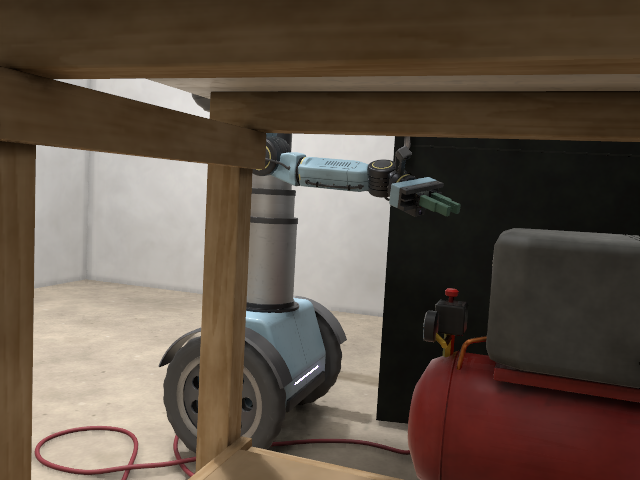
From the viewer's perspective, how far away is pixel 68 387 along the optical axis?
200.5 centimetres

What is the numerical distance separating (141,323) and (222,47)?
2697 mm

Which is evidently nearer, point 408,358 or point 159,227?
point 408,358

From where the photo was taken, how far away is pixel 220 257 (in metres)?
0.968

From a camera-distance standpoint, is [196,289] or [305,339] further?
[196,289]

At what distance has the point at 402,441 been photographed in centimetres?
172.1

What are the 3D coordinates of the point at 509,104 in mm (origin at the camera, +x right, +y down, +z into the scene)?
(257, -183, 804)

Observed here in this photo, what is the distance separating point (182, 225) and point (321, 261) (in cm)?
96.9

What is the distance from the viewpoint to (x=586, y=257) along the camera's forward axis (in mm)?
1042

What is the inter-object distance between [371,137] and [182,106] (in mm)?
1258

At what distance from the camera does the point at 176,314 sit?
3.186 m

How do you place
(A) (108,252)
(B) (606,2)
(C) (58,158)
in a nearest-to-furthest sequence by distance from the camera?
(B) (606,2) → (C) (58,158) → (A) (108,252)

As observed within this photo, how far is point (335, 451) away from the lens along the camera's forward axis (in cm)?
163.1

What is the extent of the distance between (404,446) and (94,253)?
301.7 centimetres

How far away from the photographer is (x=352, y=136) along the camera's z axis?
3.407 metres

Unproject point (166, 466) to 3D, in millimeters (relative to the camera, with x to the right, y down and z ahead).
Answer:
(-378, 557, 1462)

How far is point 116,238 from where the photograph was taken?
13.125 feet

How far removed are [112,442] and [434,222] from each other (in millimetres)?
1095

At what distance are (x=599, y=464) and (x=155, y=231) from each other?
328.6 centimetres

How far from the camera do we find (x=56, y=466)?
1439 millimetres

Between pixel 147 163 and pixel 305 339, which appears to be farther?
pixel 147 163

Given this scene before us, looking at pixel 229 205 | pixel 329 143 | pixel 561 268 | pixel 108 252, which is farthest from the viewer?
pixel 108 252

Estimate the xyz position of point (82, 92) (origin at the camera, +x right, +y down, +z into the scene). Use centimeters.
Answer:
(-23.1, -14.3, 57.7)
